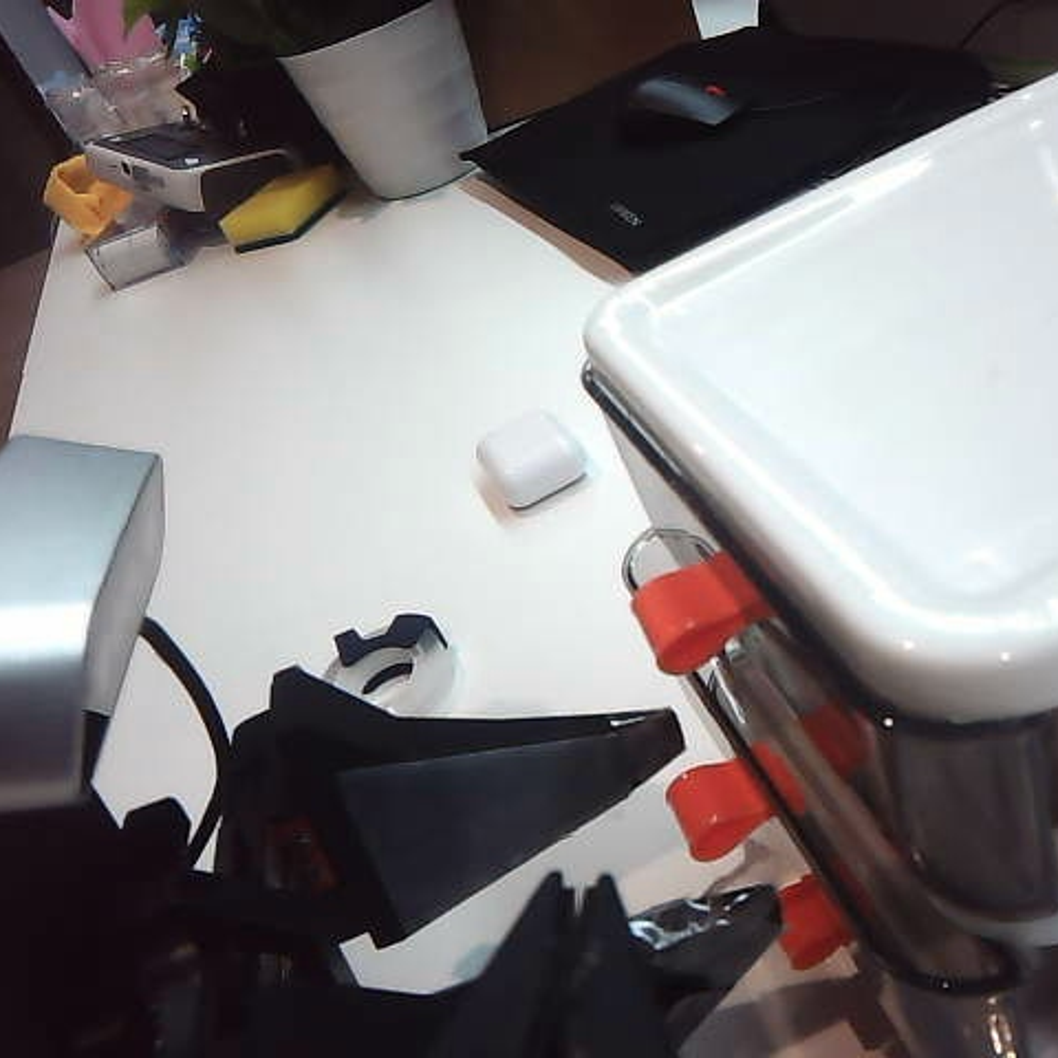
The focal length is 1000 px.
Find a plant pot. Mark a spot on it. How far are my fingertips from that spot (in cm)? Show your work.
Where the fingertips would meet: pixel (582, 916), depth ≈ 9.6 cm
Plant pot: pixel (391, 89), depth ≈ 83.7 cm
Ahead = object depth - fingertip depth = 83.7 - 9.6 = 74.1 cm
Right of the fingertips ≈ -22.8 cm
Down from the fingertips ≈ -40.0 cm
Straight-line distance = √(ahead² + right² + down²) = √(74.1² + (-22.8)² + (-40.0)²) = 87.2 cm
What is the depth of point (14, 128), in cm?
222.7
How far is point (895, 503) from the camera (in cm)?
12.7
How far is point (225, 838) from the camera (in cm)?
19.7
